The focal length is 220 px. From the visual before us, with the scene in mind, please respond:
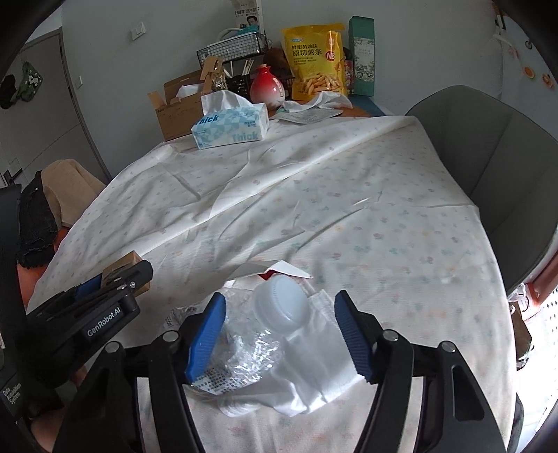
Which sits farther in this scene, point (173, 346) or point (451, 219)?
point (451, 219)

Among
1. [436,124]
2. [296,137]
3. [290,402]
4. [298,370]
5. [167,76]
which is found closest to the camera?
[290,402]

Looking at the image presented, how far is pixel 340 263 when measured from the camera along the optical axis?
0.573 ft

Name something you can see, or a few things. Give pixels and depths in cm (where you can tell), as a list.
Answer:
- torn white wrapper [279, 268]: 16.5 cm
- white tissue [314, 380]: 10.7 cm
- crushed clear plastic bottle [265, 335]

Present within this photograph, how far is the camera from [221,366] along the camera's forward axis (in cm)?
11.0

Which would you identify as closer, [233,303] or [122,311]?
[122,311]

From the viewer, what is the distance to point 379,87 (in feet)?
2.18

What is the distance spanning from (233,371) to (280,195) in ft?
0.64

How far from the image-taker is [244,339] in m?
0.12

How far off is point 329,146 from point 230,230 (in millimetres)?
196

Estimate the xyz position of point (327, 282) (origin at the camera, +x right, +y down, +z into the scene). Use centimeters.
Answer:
(3.9, 3.4, 16.5)

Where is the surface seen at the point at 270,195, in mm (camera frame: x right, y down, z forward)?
(-10, -51, 251)

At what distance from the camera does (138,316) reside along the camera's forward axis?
0.528 feet

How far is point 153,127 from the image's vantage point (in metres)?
0.98

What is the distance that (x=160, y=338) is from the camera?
0.227ft

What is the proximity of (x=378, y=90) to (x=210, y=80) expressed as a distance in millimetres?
683

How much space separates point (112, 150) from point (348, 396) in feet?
5.89

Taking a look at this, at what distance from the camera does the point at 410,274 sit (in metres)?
0.15
